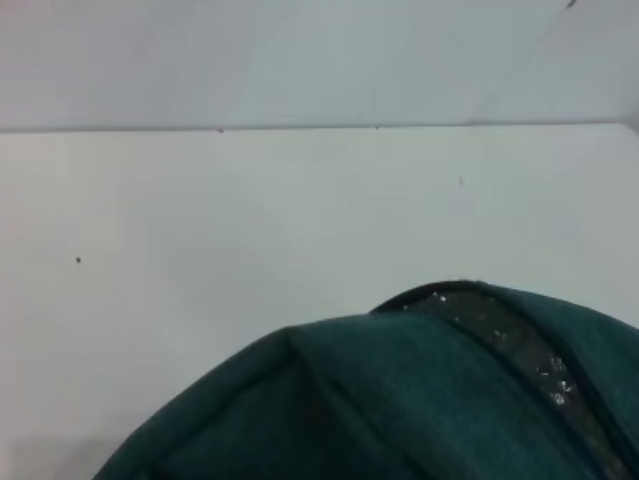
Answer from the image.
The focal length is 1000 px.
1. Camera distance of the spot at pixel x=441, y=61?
58.6 cm
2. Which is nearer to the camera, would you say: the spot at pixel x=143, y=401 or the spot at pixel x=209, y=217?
the spot at pixel x=143, y=401
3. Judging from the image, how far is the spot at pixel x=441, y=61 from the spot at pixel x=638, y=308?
21.6 cm
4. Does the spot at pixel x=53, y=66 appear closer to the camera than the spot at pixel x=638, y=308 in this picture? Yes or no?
yes
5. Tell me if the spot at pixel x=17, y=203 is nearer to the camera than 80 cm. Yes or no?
yes
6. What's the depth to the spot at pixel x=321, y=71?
52.1 cm
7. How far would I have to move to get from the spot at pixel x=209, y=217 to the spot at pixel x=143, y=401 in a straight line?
11.8 cm
